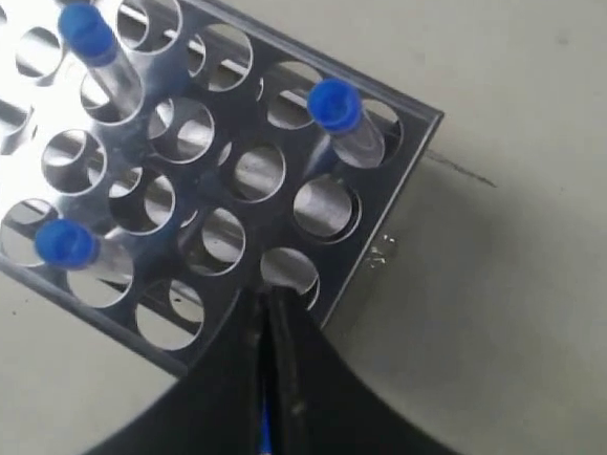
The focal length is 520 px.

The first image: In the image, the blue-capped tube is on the left.
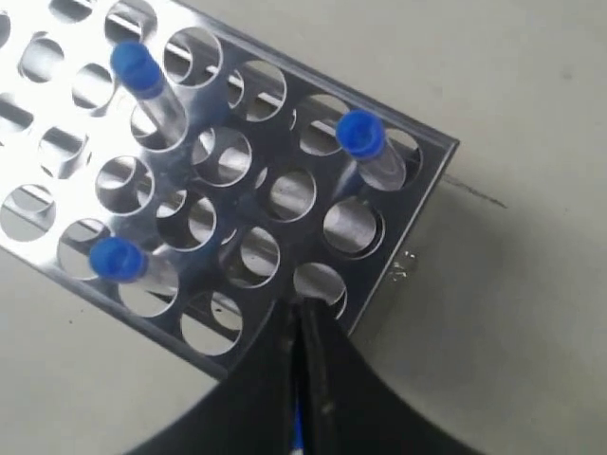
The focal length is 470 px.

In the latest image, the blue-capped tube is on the left.
